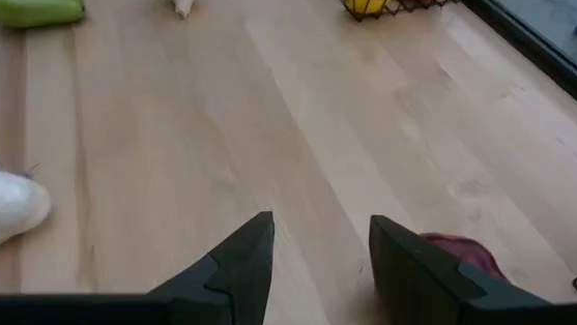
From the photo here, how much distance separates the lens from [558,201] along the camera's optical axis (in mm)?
284

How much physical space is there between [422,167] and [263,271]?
0.815ft

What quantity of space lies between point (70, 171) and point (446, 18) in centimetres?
46.2

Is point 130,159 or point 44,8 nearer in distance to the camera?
point 130,159

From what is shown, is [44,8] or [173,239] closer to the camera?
[173,239]

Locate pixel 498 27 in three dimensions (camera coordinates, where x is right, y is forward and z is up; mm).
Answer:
(265, 419, 171)

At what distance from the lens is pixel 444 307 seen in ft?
0.21

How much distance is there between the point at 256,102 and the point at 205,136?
6.2 centimetres

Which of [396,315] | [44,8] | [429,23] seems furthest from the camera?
[429,23]

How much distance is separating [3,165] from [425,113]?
1.259 feet

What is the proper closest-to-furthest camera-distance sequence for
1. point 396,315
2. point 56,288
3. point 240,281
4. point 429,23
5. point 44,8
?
point 240,281 → point 396,315 → point 56,288 → point 44,8 → point 429,23

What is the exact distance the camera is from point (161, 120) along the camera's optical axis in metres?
0.32

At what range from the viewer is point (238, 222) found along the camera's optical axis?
0.857 feet

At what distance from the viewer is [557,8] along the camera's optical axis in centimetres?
201.5

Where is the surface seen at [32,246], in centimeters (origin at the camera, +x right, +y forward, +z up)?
(-18.6, 24.3, -6.1)

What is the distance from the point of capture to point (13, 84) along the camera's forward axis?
0.34 m

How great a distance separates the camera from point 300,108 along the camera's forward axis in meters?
0.33

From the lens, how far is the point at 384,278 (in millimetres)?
92

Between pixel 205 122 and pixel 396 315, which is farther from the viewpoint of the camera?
pixel 205 122

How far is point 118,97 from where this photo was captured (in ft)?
1.08

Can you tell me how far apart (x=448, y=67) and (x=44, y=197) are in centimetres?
40.6

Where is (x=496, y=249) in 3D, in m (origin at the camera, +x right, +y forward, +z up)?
(0.162, 0.256, -0.068)

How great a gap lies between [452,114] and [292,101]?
162 mm
